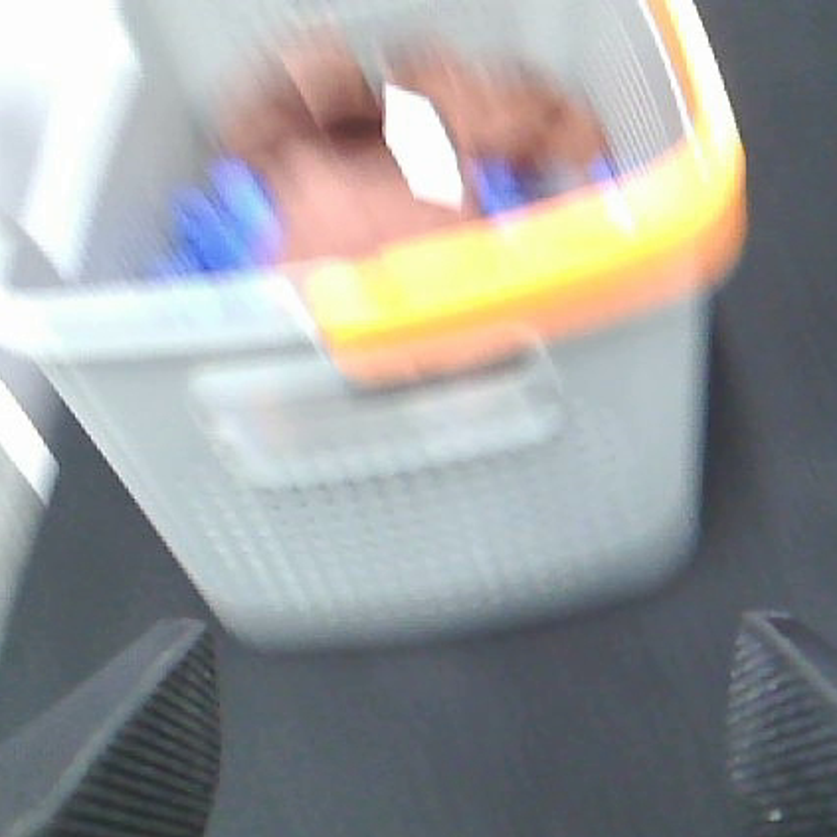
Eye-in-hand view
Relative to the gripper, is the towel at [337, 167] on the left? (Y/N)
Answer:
Y
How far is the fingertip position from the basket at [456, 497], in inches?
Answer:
10.1 in
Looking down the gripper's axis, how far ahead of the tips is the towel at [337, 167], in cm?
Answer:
43.2 cm
